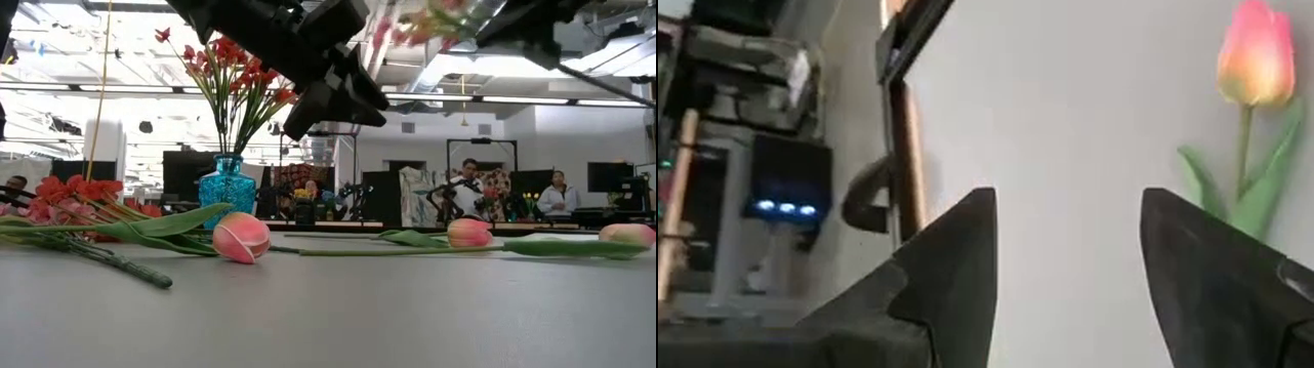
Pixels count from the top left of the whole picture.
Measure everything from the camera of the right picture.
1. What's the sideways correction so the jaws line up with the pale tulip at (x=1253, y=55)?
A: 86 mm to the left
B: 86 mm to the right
B
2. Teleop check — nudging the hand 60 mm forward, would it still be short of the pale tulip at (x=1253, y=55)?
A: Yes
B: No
A
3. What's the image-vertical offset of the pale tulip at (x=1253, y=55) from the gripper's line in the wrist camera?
3 mm up
